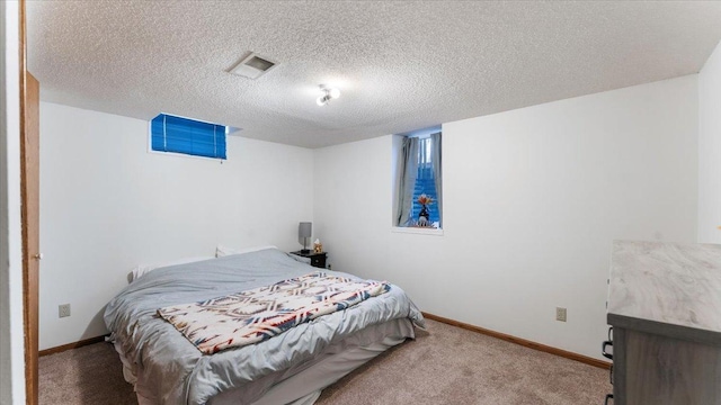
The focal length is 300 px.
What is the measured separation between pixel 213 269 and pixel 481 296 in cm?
287

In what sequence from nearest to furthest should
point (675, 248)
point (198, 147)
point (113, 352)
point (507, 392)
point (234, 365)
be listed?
1. point (675, 248)
2. point (234, 365)
3. point (507, 392)
4. point (113, 352)
5. point (198, 147)

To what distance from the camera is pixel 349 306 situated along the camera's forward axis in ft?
8.04

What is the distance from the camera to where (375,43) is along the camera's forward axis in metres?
1.73

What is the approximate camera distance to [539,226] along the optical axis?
2826 millimetres

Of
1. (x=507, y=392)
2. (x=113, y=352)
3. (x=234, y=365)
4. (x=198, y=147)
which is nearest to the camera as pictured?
(x=234, y=365)

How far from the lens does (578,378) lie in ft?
7.64

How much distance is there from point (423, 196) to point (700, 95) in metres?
2.50

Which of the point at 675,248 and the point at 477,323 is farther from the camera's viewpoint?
the point at 477,323

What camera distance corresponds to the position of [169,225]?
3400mm

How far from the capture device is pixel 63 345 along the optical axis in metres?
2.78

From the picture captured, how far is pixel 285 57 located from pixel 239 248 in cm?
284

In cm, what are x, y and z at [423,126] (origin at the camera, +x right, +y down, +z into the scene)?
(75, -91, 360)

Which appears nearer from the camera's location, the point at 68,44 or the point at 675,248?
the point at 675,248

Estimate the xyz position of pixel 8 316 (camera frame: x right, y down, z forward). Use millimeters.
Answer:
(-570, 185, 488)

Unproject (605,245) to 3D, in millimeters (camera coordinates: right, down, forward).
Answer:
(2032, 360, 2502)

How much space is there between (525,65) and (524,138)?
1.07 m

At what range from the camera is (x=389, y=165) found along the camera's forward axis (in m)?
4.00

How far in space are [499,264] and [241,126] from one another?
324 centimetres

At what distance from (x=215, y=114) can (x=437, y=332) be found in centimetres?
322

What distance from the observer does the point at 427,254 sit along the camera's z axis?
11.9ft

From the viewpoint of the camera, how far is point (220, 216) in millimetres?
3828

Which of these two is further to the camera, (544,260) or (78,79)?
(544,260)
